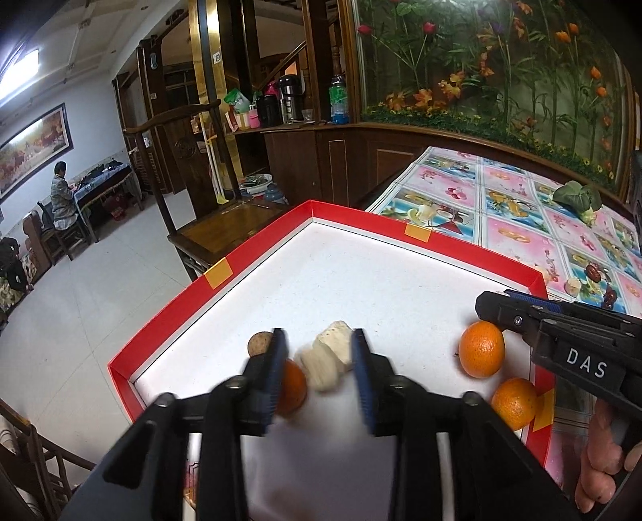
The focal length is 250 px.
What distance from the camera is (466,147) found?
1.011 meters

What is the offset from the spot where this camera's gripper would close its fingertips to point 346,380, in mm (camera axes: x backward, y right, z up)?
(-8, 17, -31)

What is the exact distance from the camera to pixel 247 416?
0.213 ft

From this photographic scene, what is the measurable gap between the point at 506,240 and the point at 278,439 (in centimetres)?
33.8

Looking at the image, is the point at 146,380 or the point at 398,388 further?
the point at 146,380

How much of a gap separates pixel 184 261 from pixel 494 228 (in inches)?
42.11

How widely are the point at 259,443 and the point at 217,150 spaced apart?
2.073 m

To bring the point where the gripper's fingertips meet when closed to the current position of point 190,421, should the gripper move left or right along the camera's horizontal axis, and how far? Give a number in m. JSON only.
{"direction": "left", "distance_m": 0.041}

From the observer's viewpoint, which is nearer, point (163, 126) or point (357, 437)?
point (357, 437)

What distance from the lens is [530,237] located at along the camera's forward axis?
0.260 m

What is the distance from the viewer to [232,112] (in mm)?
1536

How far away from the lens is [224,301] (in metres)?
0.200

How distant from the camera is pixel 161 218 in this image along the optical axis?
239.8cm

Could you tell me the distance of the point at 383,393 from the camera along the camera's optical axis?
0.074 meters

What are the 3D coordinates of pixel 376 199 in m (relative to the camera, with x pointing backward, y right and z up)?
(-0.342, 0.083, 0.104)

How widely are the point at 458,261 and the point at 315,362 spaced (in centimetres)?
17.2

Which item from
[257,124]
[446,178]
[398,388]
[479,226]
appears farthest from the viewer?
[257,124]

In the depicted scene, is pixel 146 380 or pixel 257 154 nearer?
pixel 146 380

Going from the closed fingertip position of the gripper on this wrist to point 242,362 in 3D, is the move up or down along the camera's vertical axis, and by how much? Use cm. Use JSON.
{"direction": "down", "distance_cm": 2.7}

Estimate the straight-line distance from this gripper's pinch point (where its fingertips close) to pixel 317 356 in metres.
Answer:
0.013

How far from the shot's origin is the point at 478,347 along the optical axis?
0.112 meters

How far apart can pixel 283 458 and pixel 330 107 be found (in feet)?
5.464

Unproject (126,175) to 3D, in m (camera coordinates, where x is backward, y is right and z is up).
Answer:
(-2.448, -2.643, 1.322)

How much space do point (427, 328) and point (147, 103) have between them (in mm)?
3899

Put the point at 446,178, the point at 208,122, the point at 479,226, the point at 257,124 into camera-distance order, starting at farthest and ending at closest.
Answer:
the point at 208,122, the point at 257,124, the point at 446,178, the point at 479,226

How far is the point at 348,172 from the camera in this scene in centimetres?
146.9

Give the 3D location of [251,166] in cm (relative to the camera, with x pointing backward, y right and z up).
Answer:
(-195.0, -57.5, 90.2)
